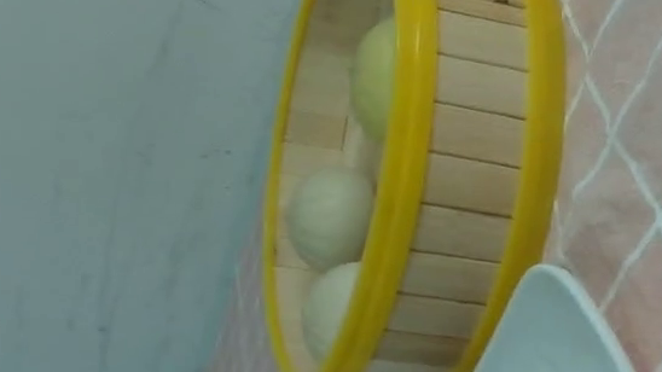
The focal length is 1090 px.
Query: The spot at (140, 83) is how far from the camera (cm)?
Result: The camera is 93.1 cm from the spot at (140, 83).
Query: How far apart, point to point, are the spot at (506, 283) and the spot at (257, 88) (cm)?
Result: It comes to 55.6 cm.
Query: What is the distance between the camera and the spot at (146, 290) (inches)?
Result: The camera is 41.3 in from the spot at (146, 290).
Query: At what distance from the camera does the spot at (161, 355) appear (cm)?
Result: About 109.4 cm.
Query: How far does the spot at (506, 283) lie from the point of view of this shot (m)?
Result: I'd say 0.419 m.
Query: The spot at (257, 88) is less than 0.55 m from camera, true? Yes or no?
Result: no
